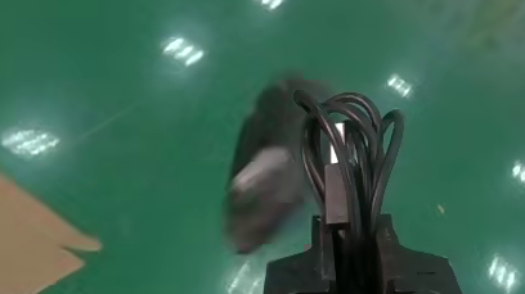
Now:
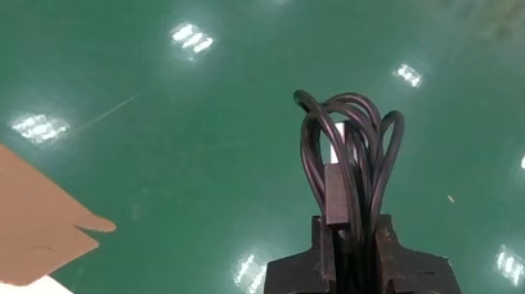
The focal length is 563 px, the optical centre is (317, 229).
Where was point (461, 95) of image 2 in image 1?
[451, 105]
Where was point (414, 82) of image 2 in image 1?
[405, 93]
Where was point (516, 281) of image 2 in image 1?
[508, 290]
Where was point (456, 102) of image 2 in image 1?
[446, 112]
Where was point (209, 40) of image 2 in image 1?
[199, 53]
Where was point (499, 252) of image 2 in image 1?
[492, 260]
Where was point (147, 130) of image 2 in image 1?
[136, 145]
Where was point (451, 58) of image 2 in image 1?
[440, 68]
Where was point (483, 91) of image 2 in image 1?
[472, 101]
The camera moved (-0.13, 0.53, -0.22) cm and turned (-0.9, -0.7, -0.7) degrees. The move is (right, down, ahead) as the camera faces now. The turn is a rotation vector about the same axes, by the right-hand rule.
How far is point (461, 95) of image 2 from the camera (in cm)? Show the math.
Match in image 1: (451, 105)
Lens distortion: small
Without the rotation = (451, 105) rotated by (0.9, 0.7, 0.7) degrees = (460, 97)
Shift in y = 97 − 95 = 2 px, too small to triangulate
Estimated depth ≈ 107.6 cm
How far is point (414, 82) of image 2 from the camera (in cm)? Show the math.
Match in image 1: (405, 93)
Lens distortion: small
Without the rotation = (405, 93) rotated by (0.9, 0.7, 0.7) degrees = (414, 84)
Shift in y = 84 − 82 = 2 px, too small to triangulate
Estimated depth ≈ 101.0 cm
